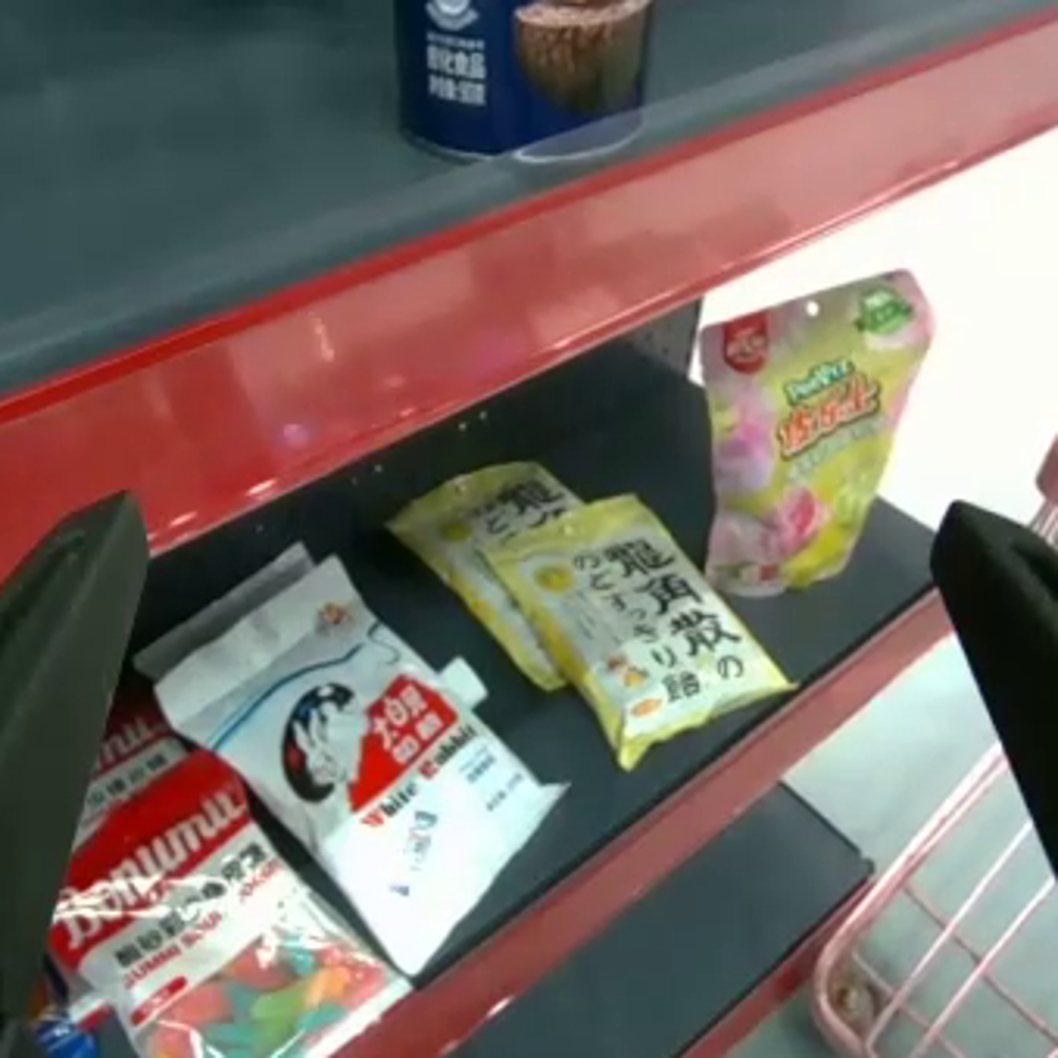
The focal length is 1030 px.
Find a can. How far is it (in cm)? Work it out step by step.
Location: (522, 67)
Opposite edges: (401, 79), (644, 79)
Size in the image = 644 − 401 = 243 px
Actual size ≈ 5.9 cm
Distance = focal length × actual size / size in the image = 1030 × 5.9 / 243 = 25.0 cm
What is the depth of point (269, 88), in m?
0.29
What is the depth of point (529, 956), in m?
0.56
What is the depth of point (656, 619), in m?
0.65
